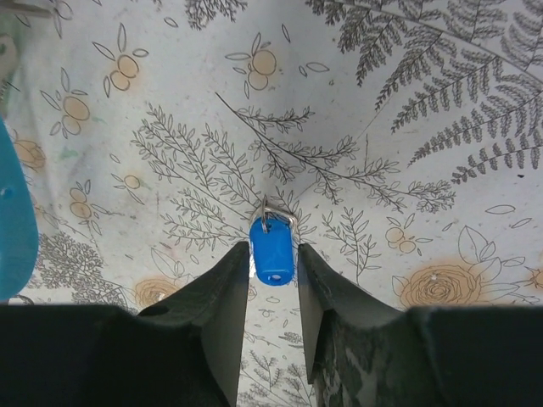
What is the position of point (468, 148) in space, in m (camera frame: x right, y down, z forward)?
(0.085, -0.026, 0.143)

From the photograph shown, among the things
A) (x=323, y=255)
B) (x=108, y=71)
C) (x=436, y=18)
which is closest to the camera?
(x=436, y=18)

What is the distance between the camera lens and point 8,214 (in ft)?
0.484

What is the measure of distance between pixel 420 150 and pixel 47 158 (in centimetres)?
18.7

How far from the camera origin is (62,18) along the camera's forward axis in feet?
0.451

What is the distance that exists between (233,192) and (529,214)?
14.2 cm

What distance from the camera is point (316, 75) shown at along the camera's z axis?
136 mm

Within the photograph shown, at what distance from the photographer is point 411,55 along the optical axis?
128mm

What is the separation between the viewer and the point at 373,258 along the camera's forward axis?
18.0 centimetres

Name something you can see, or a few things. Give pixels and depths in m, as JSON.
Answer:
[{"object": "tag", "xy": [272, 254], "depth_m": 0.178}]

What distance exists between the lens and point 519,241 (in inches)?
6.42

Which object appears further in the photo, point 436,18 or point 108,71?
point 108,71

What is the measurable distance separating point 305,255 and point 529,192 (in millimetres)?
111

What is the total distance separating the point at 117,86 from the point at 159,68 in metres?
0.023

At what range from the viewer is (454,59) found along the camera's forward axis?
0.416ft

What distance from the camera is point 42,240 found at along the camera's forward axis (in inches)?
8.13

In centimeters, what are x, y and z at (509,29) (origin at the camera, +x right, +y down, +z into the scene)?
(8.5, -6.5, 12.0)

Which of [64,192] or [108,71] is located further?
[64,192]
